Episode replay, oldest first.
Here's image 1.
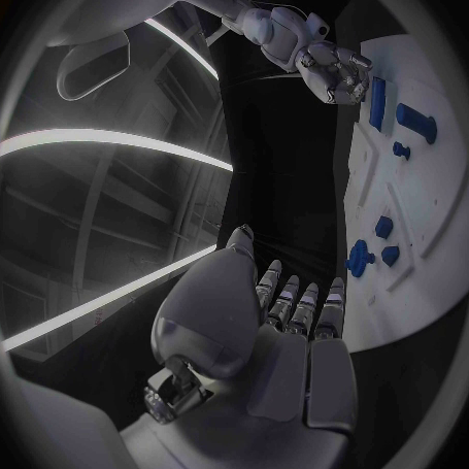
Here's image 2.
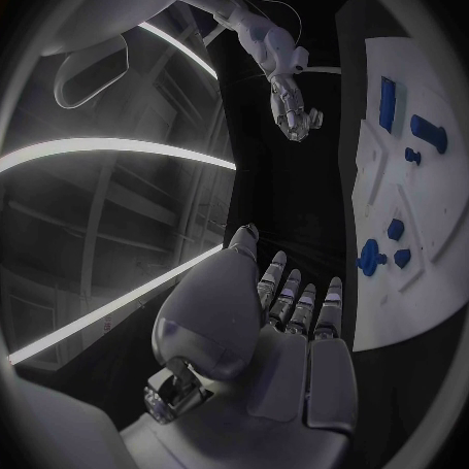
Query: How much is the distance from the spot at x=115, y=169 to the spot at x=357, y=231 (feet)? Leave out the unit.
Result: 7.9
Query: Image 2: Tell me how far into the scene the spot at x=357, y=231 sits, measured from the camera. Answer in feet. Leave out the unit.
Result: 0.9
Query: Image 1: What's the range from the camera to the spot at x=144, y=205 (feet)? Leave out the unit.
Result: 6.3
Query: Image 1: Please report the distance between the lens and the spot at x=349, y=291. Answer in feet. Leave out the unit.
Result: 0.7
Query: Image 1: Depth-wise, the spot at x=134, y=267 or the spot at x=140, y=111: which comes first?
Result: spot at x=140, y=111
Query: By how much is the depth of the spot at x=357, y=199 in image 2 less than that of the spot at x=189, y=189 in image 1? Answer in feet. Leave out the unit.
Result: 6.1
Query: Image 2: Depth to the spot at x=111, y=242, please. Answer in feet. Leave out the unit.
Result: 5.3
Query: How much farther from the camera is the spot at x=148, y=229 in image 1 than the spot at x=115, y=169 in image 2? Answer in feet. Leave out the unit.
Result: 2.2
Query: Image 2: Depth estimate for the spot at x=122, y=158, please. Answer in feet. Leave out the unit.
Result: 4.9
